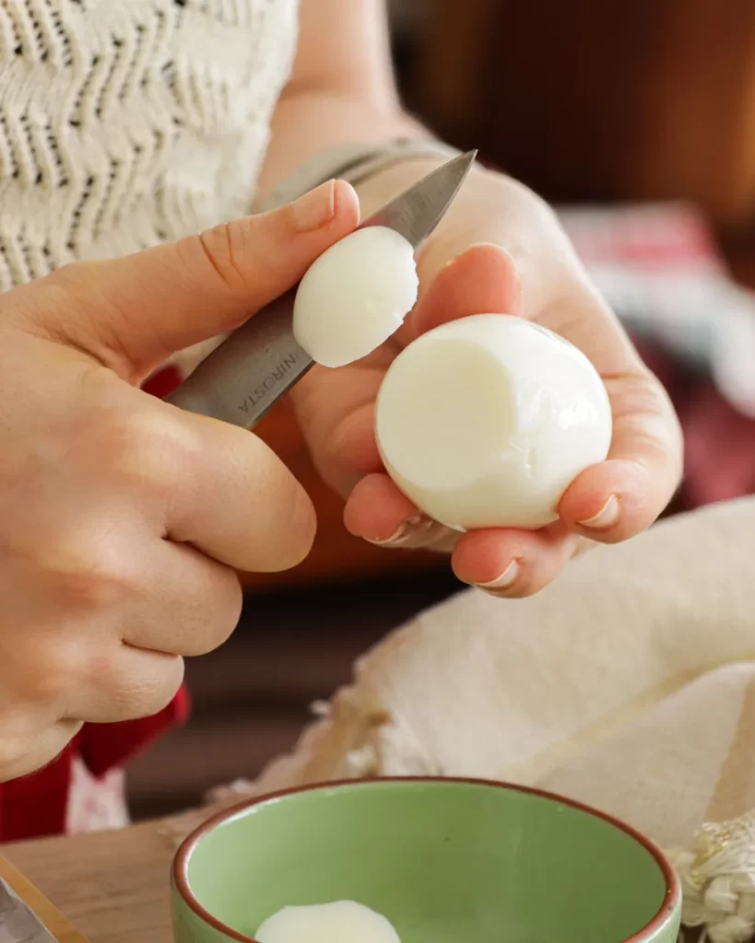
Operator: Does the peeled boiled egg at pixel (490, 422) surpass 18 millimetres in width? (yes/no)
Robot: Yes
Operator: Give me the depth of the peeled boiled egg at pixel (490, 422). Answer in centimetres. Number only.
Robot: 35.9
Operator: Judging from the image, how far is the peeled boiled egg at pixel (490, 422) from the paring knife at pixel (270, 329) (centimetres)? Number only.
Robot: 4.7
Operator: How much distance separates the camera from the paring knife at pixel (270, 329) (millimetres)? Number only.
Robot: 354
